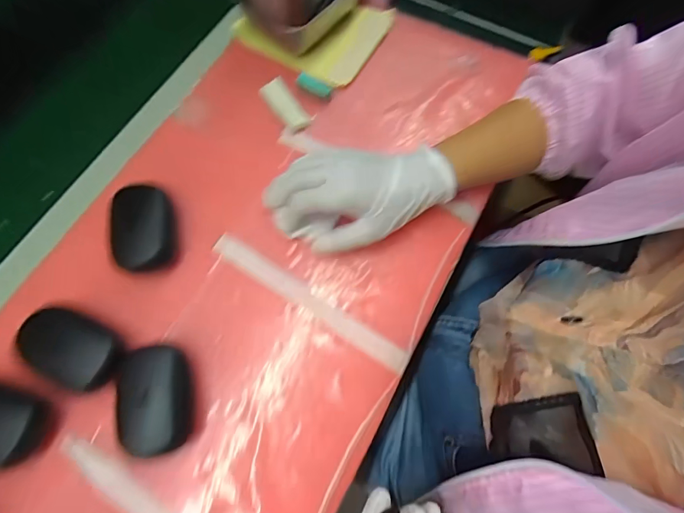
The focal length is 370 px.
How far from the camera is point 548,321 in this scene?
22.4 cm

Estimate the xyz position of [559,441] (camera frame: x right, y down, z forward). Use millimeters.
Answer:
(116, 99, 197)

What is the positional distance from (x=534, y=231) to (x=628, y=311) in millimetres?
108

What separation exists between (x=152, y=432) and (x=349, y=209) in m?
0.231

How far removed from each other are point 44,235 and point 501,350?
0.451 meters

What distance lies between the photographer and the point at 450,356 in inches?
14.84

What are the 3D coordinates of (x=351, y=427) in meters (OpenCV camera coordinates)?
(0.008, 0.141, 0.305)

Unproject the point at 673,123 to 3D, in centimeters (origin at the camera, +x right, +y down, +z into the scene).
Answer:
(21.4, -8.6, 23.9)

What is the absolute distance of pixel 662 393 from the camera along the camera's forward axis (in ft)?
0.564

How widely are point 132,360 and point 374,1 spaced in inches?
18.43

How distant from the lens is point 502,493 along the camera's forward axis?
0.221 metres

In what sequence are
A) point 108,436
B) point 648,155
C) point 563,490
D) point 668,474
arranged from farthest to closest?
1. point 108,436
2. point 648,155
3. point 563,490
4. point 668,474

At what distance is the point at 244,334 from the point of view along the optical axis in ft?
1.076

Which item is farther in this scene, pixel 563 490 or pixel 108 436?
pixel 108 436

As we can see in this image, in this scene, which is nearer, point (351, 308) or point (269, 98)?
point (351, 308)

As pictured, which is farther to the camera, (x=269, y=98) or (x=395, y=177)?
(x=269, y=98)

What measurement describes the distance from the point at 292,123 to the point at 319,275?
170mm

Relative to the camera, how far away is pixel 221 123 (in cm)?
40.1

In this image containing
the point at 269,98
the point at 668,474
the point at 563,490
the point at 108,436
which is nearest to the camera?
the point at 668,474

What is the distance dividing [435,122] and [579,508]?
0.355m

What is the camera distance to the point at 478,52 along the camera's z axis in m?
0.436

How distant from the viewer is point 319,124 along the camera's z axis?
15.72 inches

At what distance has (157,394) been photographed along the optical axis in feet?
0.925
